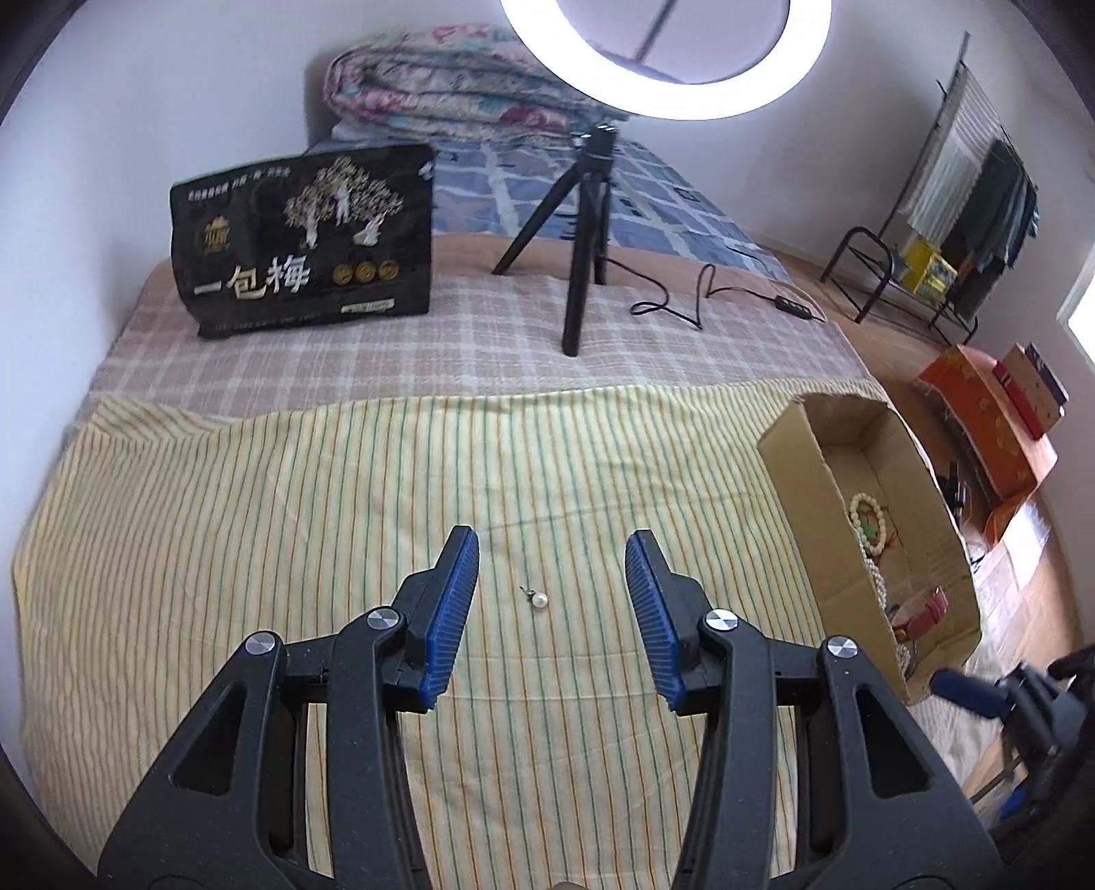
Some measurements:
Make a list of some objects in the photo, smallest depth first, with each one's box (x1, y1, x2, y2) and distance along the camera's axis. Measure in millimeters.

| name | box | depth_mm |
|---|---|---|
| black snack bag | [170, 144, 435, 338] | 278 |
| black tripod | [493, 125, 617, 357] | 303 |
| cardboard box | [759, 394, 981, 704] | 345 |

